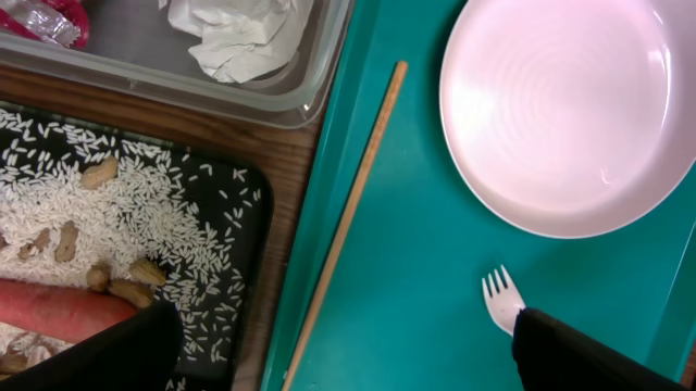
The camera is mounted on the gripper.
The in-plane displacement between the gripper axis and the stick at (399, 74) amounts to 3 centimetres right and 4 centimetres up.
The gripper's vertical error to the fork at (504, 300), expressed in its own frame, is 10 centimetres down.
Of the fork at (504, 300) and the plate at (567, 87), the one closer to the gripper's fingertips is the fork.
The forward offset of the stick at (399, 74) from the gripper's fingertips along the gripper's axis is 17 centimetres.
